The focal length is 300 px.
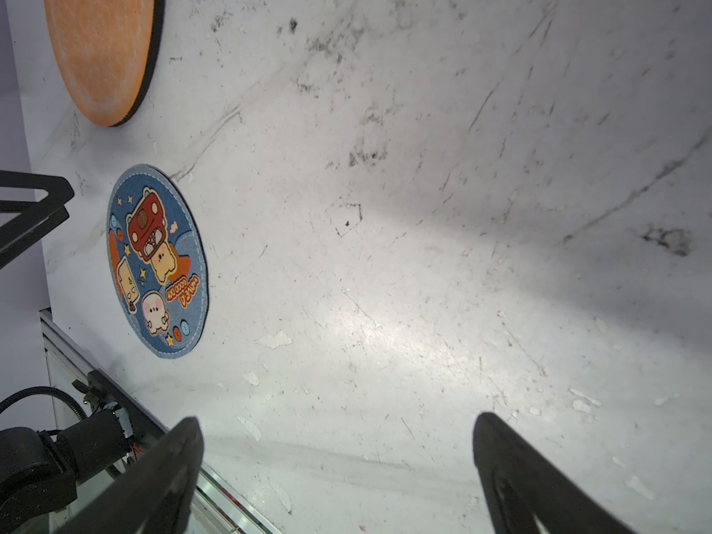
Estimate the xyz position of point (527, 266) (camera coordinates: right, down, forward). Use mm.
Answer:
(76, 0, 140)

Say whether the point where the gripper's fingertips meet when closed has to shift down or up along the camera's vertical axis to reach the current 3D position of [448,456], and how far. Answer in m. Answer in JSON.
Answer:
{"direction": "down", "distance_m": 0.050}

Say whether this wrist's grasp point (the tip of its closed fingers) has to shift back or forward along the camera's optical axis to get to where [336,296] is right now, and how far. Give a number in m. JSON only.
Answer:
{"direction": "forward", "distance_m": 0.096}

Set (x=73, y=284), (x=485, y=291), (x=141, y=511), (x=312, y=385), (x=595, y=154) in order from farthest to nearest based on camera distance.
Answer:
1. (x=73, y=284)
2. (x=312, y=385)
3. (x=485, y=291)
4. (x=595, y=154)
5. (x=141, y=511)

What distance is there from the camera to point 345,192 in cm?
17.5

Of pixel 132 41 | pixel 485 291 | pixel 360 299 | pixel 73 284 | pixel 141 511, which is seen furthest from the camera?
pixel 73 284

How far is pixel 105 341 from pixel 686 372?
1.745 feet

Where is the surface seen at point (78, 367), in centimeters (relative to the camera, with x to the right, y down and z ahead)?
(-44.2, 15.0, 44.7)

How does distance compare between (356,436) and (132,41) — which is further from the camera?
(132,41)

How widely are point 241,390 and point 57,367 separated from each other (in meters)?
0.504

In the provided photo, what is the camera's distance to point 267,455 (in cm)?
25.1

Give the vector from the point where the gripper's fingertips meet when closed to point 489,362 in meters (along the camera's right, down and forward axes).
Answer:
(0.072, -0.005, 0.059)

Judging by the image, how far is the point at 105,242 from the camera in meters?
0.332

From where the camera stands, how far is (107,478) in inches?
14.88

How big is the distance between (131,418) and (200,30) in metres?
0.408

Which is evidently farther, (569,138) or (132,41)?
(132,41)

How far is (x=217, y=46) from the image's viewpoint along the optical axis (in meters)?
0.203

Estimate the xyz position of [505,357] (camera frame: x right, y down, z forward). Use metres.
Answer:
(0.071, 0.040, 0.151)

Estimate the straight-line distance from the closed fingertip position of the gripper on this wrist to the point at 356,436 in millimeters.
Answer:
121

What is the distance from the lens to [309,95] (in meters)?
0.176

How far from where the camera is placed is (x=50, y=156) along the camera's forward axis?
36.8 cm

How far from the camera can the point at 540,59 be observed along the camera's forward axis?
0.125 metres

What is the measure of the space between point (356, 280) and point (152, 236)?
0.741 feet

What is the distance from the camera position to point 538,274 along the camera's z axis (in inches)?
5.45

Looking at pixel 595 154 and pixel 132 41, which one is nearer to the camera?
pixel 595 154

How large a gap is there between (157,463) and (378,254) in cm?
13.0

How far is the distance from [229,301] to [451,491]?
0.641ft
